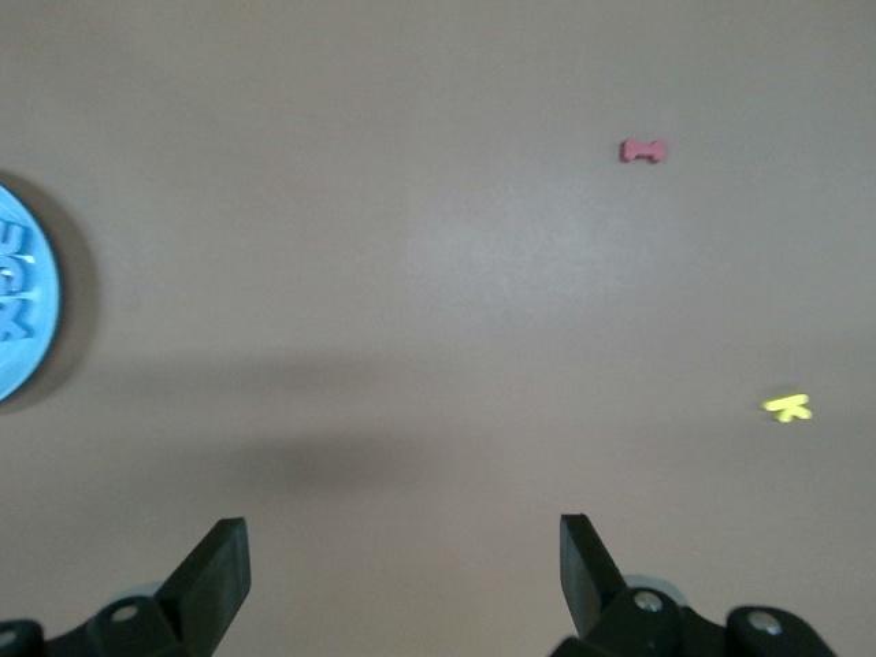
whats the distance to the blue plate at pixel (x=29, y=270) from the gripper fingers
In centimetres, please. Format: JSON
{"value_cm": 38.9}
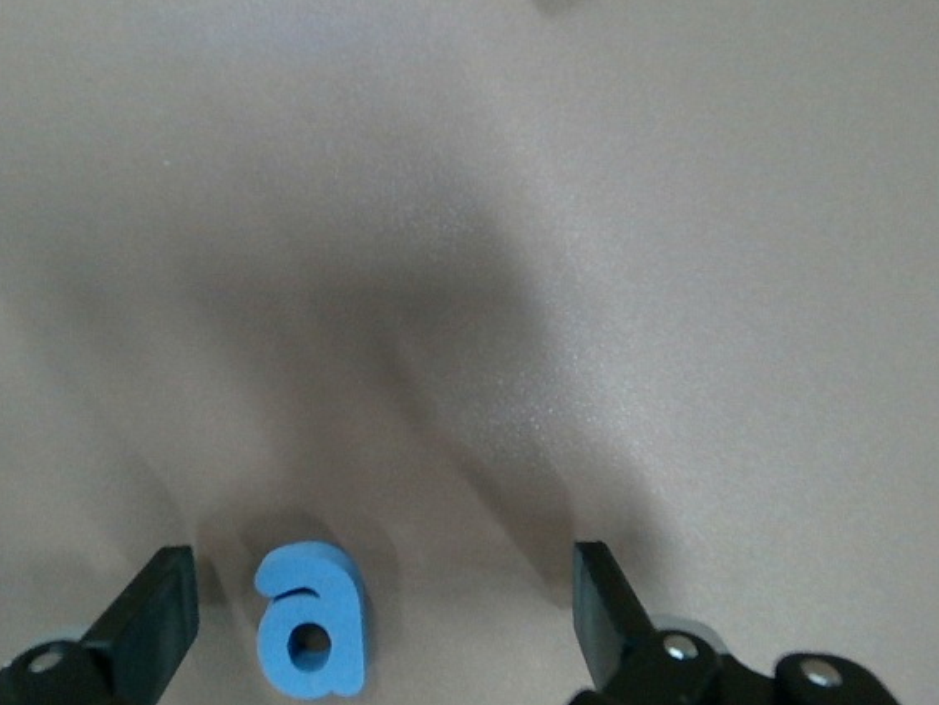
whats the distance to the small blue letter from the gripper fingers
In centimetres, please. Format: JSON
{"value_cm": 2.5}
